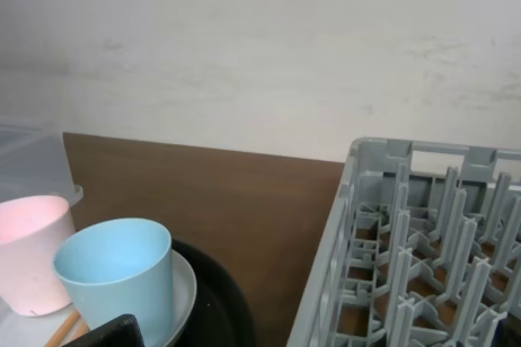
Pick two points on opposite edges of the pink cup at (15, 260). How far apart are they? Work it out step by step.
Actual size: about 9.5 cm
Edge pixels: (15, 199), (15, 311)
Size in pixels = 311 - 199 = 112 px
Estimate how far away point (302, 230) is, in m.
0.45
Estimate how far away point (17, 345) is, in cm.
28.7
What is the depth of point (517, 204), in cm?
35.8
